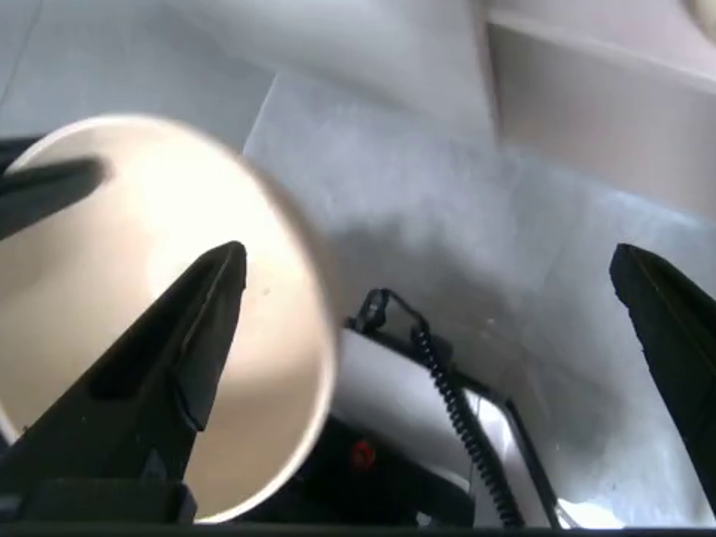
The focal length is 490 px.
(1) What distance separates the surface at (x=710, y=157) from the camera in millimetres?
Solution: 506 mm
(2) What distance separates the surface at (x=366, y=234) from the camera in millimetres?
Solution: 779 mm
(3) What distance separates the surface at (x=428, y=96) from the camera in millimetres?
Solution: 506 mm
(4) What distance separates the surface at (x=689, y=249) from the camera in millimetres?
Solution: 613 mm
